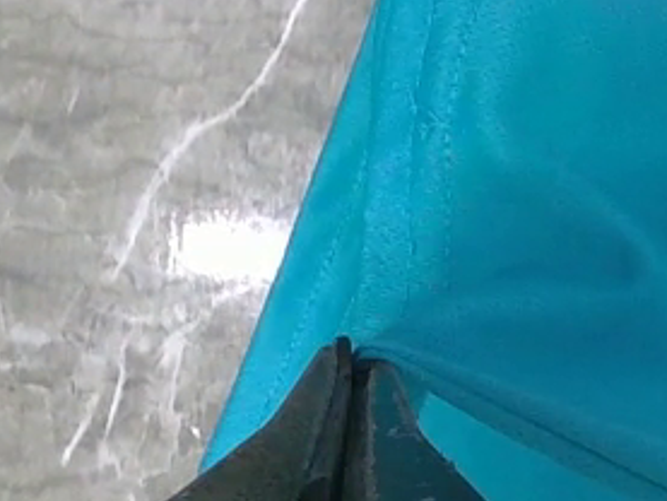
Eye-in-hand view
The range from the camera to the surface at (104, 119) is 0.222 m.
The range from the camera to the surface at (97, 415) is 0.246 m.
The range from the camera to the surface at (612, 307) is 0.194 m.
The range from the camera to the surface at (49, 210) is 0.232 m.
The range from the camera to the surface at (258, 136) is 0.215 m.
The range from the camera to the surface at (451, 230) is 0.196 m.
